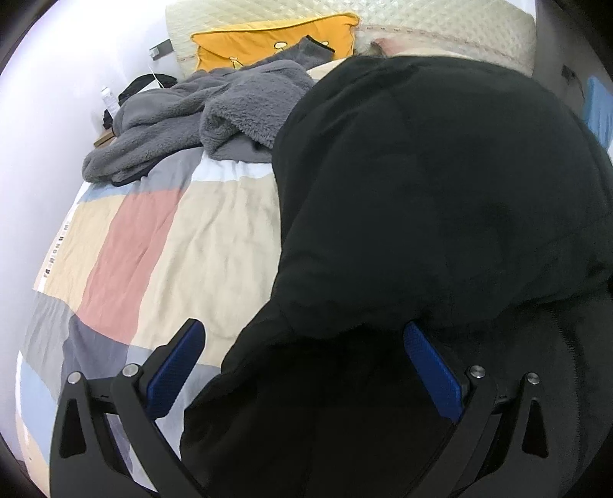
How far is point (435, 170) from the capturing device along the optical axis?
8.9 cm

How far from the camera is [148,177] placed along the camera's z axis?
35.7 cm

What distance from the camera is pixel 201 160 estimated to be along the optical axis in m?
0.339

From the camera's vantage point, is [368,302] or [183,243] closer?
[368,302]

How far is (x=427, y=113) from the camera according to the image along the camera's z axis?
0.087 m

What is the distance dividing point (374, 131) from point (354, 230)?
51 millimetres

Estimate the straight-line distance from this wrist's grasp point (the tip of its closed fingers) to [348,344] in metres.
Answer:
0.036

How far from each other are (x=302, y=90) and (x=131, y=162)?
0.352m

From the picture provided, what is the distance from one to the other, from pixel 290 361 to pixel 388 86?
0.556 ft

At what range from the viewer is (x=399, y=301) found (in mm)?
102

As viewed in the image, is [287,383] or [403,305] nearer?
[403,305]

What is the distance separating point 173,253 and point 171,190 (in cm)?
13.3

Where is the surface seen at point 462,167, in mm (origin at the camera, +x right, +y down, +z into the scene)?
(70, -37, 82)

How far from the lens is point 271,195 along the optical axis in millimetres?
271

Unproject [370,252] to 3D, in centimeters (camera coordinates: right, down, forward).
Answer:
(3.0, 0.0, 10.4)

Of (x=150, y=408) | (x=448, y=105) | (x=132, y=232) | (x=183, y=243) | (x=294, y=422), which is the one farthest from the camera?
(x=132, y=232)

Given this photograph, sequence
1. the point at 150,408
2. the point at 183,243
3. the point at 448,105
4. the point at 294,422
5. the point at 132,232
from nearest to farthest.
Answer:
the point at 150,408
the point at 448,105
the point at 294,422
the point at 183,243
the point at 132,232

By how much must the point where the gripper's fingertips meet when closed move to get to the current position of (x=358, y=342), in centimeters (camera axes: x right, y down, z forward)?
(3.4, 2.1, 0.6)

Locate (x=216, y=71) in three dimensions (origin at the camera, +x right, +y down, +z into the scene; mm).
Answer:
(-255, -529, 505)

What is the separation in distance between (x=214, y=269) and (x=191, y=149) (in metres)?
0.259

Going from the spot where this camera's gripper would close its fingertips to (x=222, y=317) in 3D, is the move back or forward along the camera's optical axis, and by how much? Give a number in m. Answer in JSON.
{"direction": "forward", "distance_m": 0.063}

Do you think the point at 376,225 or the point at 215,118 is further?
the point at 215,118

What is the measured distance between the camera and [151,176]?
35.3cm

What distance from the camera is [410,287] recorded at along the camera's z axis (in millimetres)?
98

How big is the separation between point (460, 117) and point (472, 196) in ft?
0.127

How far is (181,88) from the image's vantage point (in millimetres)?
440

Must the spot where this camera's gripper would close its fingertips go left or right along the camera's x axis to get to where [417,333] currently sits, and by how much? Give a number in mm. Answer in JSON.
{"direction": "right", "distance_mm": 52}
